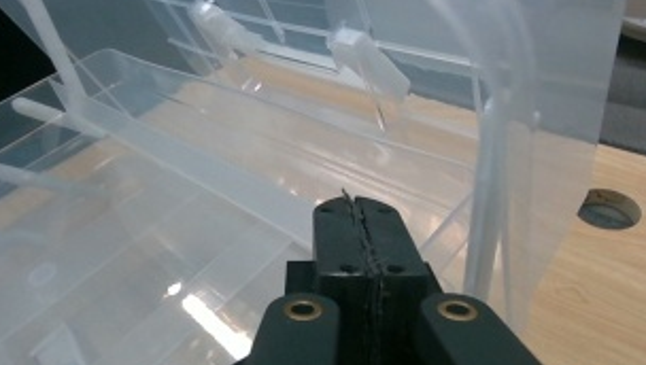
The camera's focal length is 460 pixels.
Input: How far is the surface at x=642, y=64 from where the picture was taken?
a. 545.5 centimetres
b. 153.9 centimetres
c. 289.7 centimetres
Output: b. 153.9 centimetres
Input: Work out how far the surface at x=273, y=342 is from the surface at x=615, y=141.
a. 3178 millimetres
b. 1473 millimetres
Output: b. 1473 millimetres
